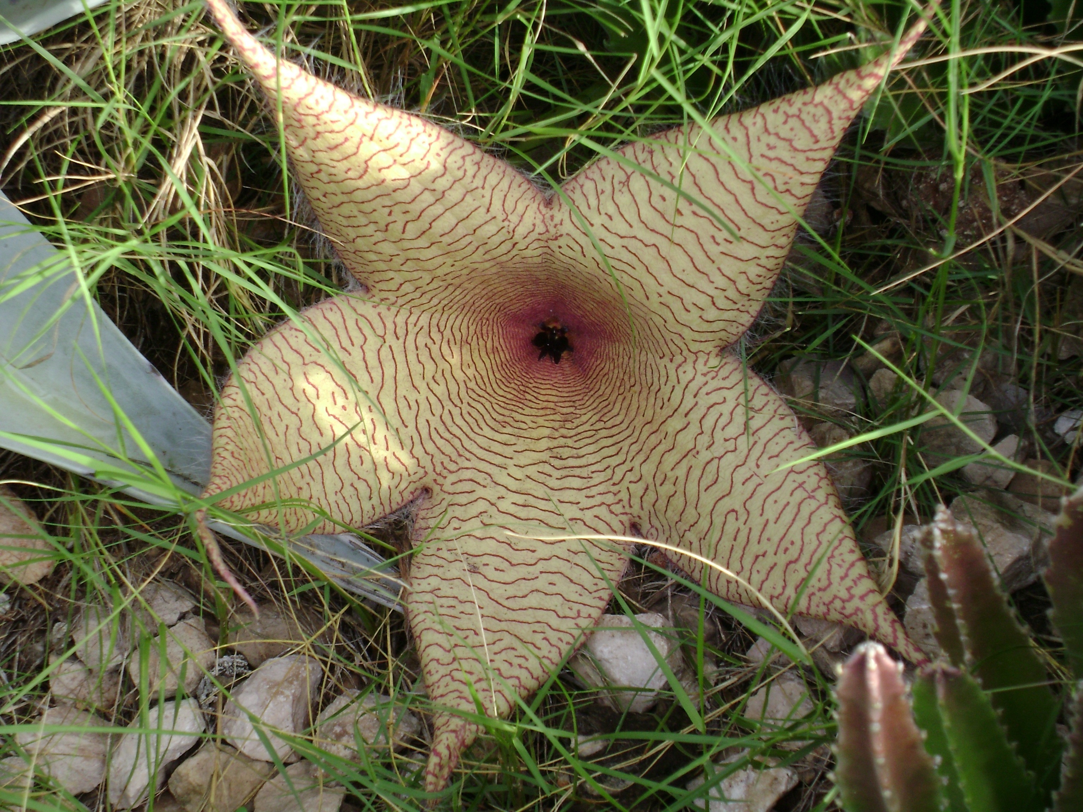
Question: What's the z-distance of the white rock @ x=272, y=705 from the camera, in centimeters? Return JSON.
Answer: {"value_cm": 33.8}

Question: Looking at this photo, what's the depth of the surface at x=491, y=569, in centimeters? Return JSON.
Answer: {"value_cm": 30.9}

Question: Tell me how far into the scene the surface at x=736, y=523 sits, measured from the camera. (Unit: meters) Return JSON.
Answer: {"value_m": 0.297}

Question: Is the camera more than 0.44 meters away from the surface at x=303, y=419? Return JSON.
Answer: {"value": false}

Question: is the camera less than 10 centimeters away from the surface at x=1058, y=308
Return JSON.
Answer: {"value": false}

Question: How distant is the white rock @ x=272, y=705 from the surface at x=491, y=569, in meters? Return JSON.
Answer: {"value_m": 0.085}

